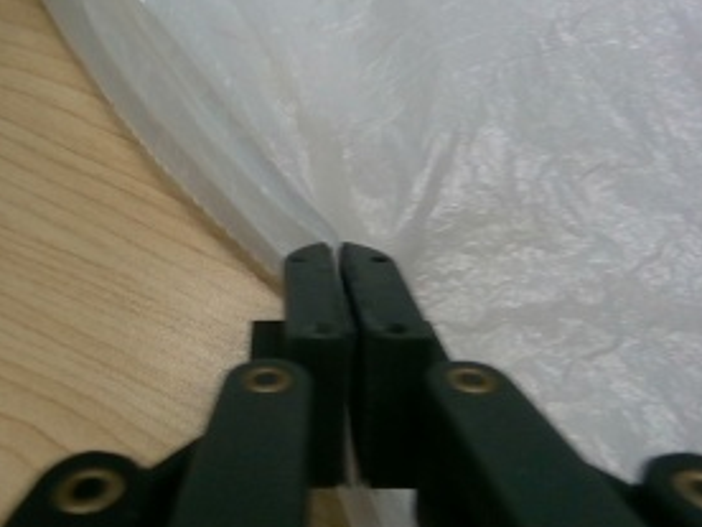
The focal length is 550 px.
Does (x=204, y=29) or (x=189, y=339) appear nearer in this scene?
(x=189, y=339)

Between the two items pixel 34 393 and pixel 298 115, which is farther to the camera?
pixel 298 115

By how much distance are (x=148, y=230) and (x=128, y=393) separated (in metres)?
0.039

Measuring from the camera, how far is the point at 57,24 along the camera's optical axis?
0.161 m

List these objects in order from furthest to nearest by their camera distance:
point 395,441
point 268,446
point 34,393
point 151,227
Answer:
point 151,227
point 34,393
point 395,441
point 268,446

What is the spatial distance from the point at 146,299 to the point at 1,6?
0.127m

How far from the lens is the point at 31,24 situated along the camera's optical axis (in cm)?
16.3

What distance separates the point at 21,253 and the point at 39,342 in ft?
0.080

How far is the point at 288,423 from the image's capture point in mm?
62

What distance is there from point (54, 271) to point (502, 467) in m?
0.103

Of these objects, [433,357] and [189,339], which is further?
[189,339]

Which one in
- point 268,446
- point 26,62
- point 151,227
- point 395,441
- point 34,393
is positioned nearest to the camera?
point 268,446

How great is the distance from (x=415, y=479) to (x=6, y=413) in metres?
0.079

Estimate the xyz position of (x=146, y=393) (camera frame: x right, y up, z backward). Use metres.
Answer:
(-0.040, -0.025, -0.105)

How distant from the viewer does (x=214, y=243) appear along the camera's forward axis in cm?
11.9

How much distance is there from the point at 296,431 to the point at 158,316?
63 mm

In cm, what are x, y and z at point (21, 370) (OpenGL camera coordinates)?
(-6.7, -2.2, -10.5)

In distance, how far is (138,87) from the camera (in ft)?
0.443

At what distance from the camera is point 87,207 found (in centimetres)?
12.7

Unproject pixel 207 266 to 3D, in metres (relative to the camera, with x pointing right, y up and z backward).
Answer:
(-0.032, -0.001, -0.121)

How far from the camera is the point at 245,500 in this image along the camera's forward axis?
0.165ft

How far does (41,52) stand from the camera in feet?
0.513

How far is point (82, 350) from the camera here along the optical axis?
0.108 m
